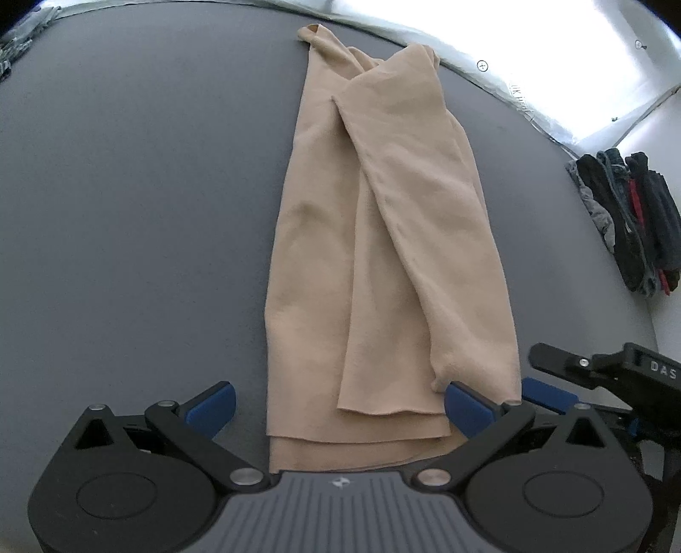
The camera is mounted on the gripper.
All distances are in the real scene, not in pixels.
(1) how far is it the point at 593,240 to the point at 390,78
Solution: 449 mm
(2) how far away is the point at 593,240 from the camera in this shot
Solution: 421 mm
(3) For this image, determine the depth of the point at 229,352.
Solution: 156 mm
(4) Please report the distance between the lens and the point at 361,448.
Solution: 150 mm
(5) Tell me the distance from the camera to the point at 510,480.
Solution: 52 mm
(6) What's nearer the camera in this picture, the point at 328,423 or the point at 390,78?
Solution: the point at 328,423
